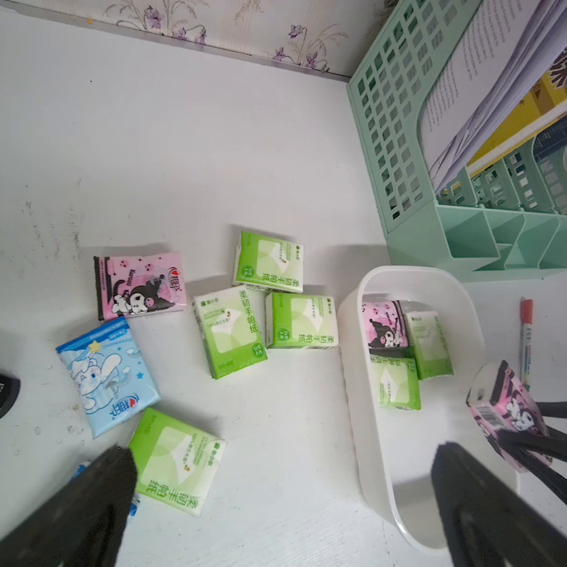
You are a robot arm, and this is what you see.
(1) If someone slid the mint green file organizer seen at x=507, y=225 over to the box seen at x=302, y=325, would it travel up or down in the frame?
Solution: Down
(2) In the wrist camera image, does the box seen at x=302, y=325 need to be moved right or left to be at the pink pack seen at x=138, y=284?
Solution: Left
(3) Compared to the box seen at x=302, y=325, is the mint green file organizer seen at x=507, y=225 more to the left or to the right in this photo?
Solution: Right
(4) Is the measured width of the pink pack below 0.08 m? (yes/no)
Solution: Yes
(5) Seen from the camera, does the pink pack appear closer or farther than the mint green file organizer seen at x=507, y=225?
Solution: Closer
